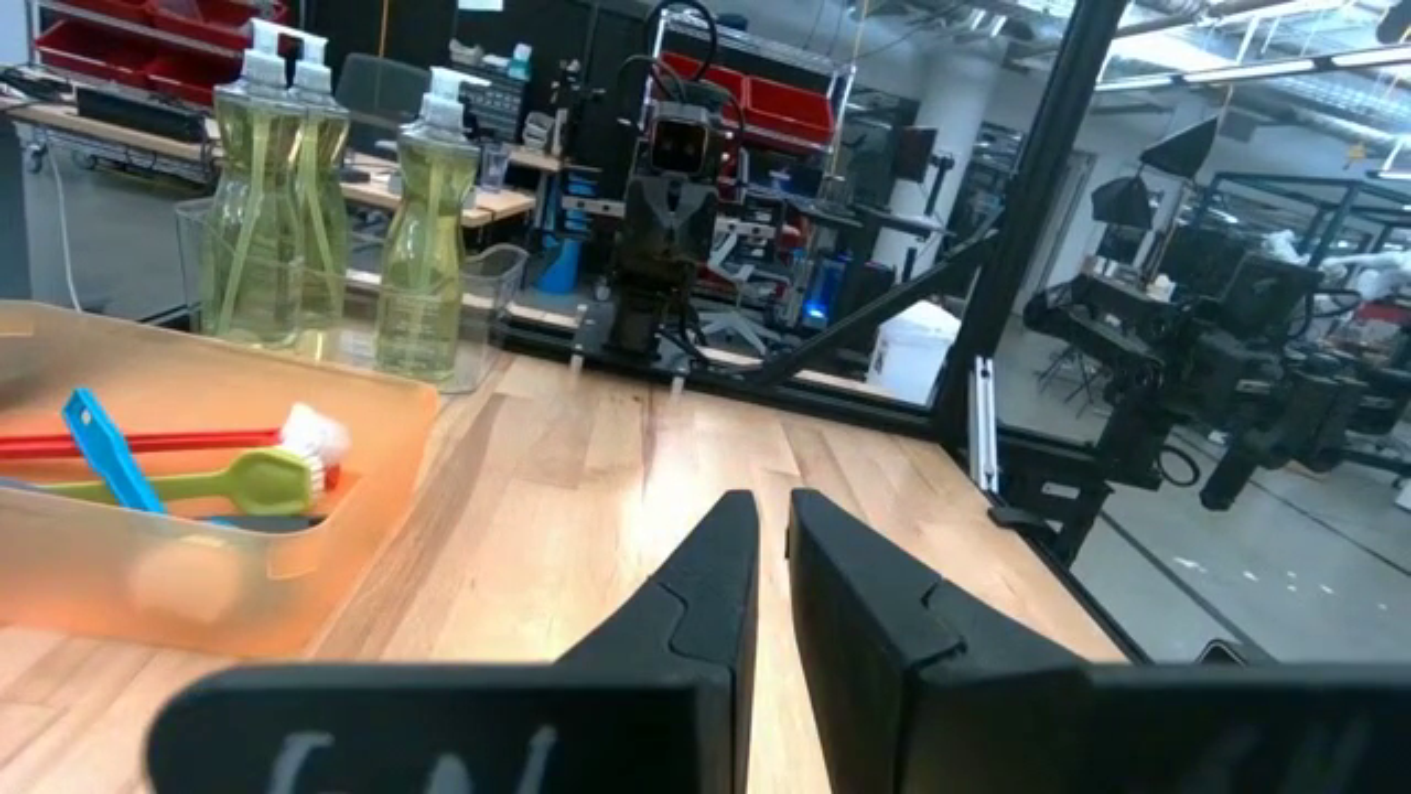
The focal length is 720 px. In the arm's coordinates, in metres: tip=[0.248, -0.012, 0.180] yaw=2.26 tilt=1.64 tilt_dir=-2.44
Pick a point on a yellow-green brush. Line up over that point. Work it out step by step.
Yellow-green brush: at (223, 484)
Spot straight below the gripper: below the picture
Offset right in the picture ≈ -0.236 m
Offset up in the picture ≈ 0.249 m
Picture right, in the arm's axes = (cos(yaw), sin(yaw)) = (cos(2.26), sin(2.26)) = (-0.636, 0.772)
Picture up, in the arm's axes = (-sin(yaw), cos(yaw)) = (-0.772, -0.636)
Move = offset right × picture right + offset up × picture up = -0.236 × (-0.636, 0.772) + 0.249 × (-0.772, -0.636) = (-0.042, -0.341) m
Target = tip + move = (0.248, -0.012) + (-0.042, -0.341) = (0.206, -0.353) m
Length of the move = √((-0.042)² + (-0.341)²) = 0.344 m
Lined up to begin with (within 0.02 m)? 0.344 ≥ 0.02, so no
